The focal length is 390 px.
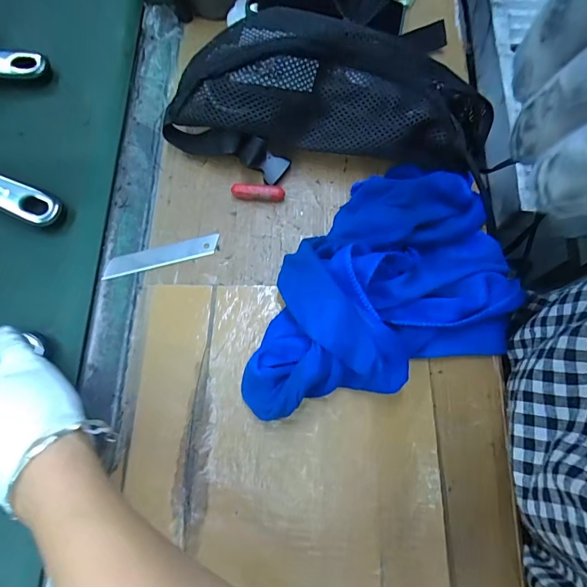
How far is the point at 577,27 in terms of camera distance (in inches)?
3.47

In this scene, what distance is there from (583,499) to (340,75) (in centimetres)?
34.4

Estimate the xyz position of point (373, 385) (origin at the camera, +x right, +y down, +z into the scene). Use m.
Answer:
(0.061, 0.070, 0.297)

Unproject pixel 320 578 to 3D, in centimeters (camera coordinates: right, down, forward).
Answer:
(2.0, 20.6, 28.1)

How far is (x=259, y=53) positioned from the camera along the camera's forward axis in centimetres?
32.2

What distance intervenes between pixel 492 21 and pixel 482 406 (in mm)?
670

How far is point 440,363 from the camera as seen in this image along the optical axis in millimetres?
328

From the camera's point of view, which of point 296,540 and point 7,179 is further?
point 7,179

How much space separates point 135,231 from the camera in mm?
363

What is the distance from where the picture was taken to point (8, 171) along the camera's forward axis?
14.15 inches

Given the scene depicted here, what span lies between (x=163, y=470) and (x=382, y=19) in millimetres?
538

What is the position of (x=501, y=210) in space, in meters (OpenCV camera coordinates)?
(0.320, -0.128, 0.599)

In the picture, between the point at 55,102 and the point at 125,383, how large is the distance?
30.1cm

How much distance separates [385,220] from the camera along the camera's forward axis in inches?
13.35

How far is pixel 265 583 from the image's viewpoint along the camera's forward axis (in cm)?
28.1

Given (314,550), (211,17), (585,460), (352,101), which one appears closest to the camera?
(585,460)

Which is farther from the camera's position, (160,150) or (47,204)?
(160,150)

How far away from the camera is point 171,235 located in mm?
366

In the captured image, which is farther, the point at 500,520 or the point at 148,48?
the point at 148,48

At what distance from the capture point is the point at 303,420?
0.314 metres

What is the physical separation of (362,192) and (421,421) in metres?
0.204

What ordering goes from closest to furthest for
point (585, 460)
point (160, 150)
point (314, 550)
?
point (585, 460)
point (314, 550)
point (160, 150)

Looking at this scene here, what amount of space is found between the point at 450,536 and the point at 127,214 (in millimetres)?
384
